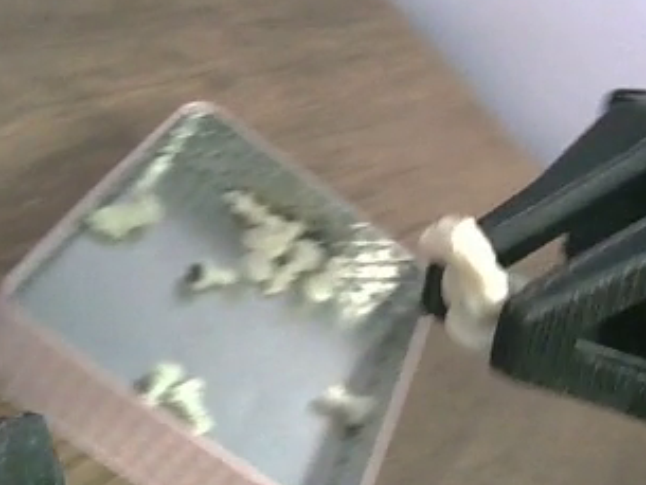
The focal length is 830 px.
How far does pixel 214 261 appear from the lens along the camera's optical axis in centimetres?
45.9

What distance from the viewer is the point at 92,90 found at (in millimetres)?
491

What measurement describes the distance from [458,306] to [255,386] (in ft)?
0.940

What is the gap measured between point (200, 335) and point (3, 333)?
10.6cm

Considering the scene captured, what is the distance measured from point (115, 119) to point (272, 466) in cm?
21.4

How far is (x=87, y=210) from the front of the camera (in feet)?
1.334

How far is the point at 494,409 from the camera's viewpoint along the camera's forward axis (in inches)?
19.99

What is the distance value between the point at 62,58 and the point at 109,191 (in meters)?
0.117

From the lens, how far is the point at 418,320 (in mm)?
462

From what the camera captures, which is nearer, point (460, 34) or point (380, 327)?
point (380, 327)

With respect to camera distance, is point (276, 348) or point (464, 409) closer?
point (276, 348)

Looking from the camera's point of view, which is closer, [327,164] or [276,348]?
[276,348]

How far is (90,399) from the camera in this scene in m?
0.345

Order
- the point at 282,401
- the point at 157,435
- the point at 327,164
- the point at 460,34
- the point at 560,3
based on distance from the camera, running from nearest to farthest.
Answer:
the point at 157,435, the point at 282,401, the point at 327,164, the point at 560,3, the point at 460,34

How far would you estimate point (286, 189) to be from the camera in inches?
18.54

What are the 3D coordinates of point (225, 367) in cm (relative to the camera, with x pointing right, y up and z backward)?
(-4.6, -6.0, -42.6)

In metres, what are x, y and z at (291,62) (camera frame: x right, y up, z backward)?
(-0.023, 0.132, -0.608)

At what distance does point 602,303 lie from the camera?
0.151 meters

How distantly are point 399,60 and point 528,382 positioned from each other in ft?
1.856

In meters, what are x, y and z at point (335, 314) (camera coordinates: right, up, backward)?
(0.008, -0.040, -0.481)

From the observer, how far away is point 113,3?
1.786 feet

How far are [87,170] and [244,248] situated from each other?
0.304 feet

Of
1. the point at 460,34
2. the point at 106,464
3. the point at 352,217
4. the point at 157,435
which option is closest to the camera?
the point at 157,435
